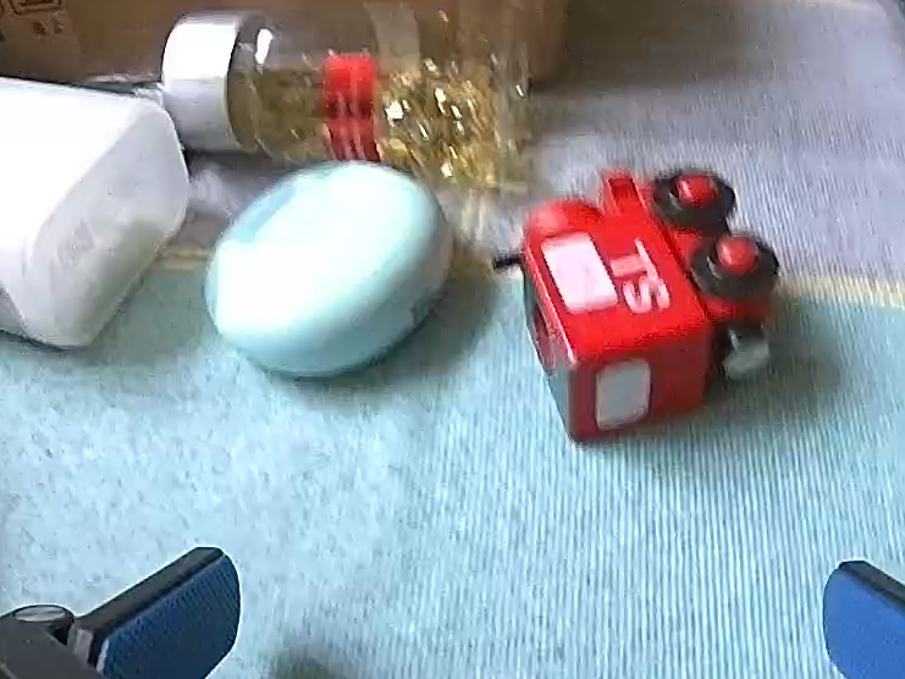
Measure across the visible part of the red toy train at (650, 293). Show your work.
True span: about 5.5 cm
Endpoints: (604, 175), (695, 404)
Apparent span = sqrt((695 - 604)^2 + (404 - 175)^2) = 246 px
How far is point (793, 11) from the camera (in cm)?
30.6
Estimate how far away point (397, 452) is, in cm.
18.5
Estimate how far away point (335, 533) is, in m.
0.173
